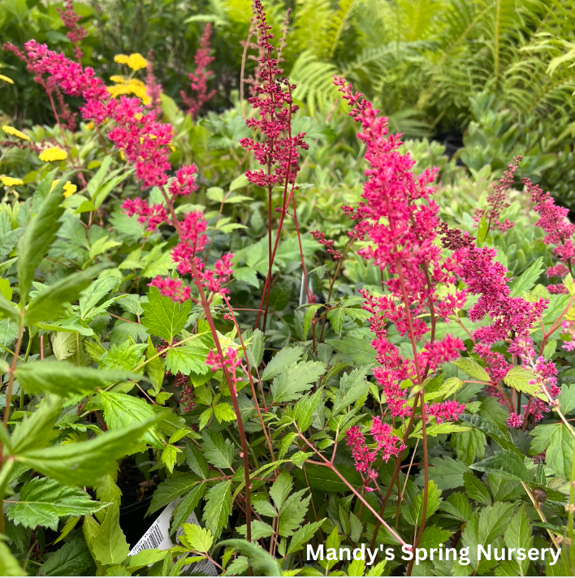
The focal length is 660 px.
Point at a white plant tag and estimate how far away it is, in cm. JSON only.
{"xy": [166, 541], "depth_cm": 55.9}
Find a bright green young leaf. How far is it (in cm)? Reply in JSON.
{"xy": [84, 455], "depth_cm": 36.7}
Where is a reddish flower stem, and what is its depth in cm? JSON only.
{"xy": [225, 369], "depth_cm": 43.8}
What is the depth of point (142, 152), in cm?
46.3
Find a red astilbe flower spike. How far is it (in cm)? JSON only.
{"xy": [400, 254], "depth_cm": 42.3}
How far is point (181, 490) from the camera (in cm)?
54.7
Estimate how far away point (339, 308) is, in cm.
65.1
